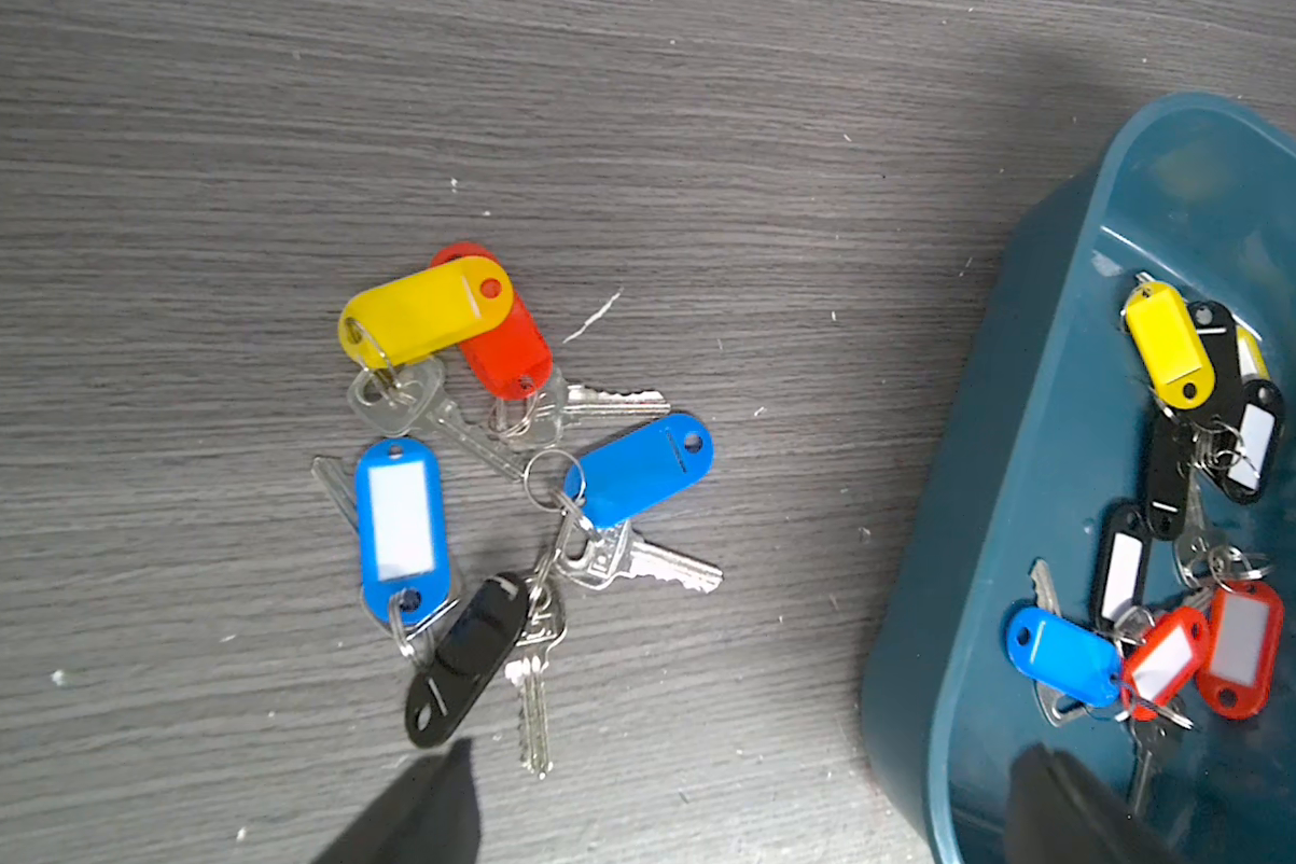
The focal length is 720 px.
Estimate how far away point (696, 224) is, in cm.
24.6
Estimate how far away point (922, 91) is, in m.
0.280
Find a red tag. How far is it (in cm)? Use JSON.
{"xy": [1244, 617], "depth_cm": 26.5}
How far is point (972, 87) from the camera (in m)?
0.287
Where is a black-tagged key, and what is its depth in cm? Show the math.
Location: (476, 644)
Endpoints: (410, 738), (525, 580)
Size in pixels = sqrt((525 - 410)^2 + (738 - 580)^2) = 195 px
True size ≈ 5.0 cm
Distance = focal length * true size / size in pixels = 720 * 5.0 / 195 = 18.5 cm
